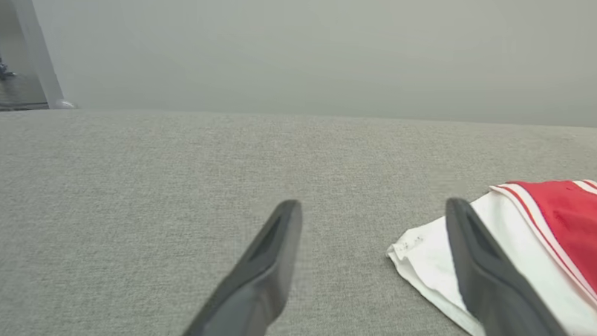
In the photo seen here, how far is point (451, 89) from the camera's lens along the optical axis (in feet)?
1.874

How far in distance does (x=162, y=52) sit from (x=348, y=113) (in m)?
0.289

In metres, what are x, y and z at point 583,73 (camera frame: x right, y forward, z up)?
(0.474, 0.541, 0.161)

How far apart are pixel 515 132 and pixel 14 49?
1588 millimetres

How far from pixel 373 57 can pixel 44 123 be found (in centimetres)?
41.1

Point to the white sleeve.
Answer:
(434, 265)

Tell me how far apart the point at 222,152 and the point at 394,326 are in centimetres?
19.5

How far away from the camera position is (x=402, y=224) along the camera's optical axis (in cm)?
24.2

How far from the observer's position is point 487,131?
14.87 inches

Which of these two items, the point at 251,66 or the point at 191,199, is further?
the point at 251,66

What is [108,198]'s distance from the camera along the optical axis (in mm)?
257

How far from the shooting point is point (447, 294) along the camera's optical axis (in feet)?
0.629

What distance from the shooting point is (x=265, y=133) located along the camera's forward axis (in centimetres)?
34.7

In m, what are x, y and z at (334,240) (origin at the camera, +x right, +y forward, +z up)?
(0.023, 0.228, -0.046)

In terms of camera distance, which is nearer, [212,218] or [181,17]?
[212,218]

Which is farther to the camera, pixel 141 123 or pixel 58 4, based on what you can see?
pixel 58 4

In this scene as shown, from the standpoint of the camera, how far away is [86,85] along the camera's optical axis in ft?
1.969

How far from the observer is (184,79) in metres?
0.588
